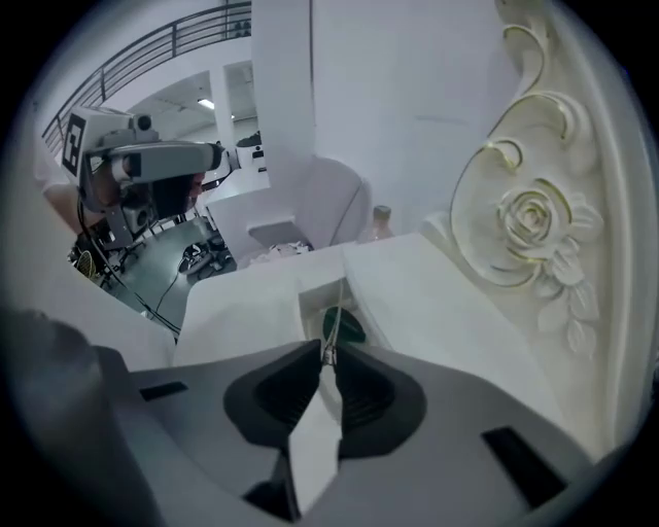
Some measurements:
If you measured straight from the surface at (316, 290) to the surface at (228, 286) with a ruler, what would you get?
19.9cm

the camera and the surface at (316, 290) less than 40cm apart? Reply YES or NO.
YES

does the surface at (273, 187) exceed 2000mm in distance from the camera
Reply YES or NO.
NO

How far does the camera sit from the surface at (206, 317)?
21.5cm

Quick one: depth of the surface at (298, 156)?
62.5cm

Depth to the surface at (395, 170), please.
25.5cm

